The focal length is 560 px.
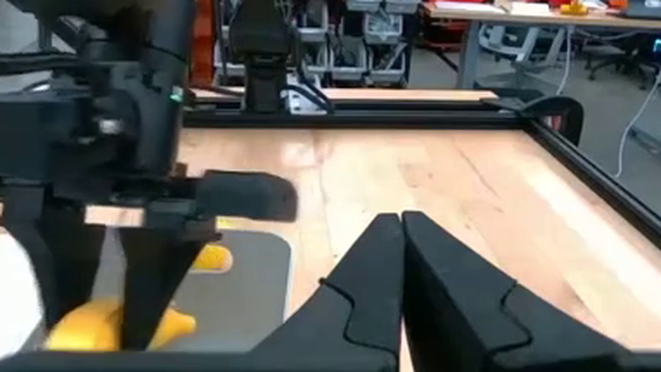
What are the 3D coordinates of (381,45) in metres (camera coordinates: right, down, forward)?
(0.211, -0.578, 2.241)

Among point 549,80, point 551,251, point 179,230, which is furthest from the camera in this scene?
point 549,80

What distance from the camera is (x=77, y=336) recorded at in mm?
270

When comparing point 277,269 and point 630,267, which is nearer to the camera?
point 277,269

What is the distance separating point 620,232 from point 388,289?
0.506m

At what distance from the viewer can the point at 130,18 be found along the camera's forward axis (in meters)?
0.251

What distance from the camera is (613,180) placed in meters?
0.568

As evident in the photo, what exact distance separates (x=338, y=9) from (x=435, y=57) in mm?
1499

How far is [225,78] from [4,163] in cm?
54.9

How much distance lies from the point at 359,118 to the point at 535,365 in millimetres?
677

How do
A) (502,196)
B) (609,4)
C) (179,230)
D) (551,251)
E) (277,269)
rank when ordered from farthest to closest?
1. (609,4)
2. (502,196)
3. (551,251)
4. (277,269)
5. (179,230)

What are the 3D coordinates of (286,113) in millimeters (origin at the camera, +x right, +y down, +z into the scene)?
(-56, -95, 713)

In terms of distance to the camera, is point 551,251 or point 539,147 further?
point 539,147

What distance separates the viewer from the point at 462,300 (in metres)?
0.070

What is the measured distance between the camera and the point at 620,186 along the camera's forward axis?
0.557 m

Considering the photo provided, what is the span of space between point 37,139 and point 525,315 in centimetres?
21.3

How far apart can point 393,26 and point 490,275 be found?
221.1 centimetres

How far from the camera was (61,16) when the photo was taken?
8.66 inches

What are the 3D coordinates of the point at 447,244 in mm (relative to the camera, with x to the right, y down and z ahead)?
(18, 9, 88)

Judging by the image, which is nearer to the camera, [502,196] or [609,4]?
[502,196]

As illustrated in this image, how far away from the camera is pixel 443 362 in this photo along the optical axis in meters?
0.075

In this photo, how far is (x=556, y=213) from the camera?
53.8 cm

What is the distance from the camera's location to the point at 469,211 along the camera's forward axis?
21.29 inches
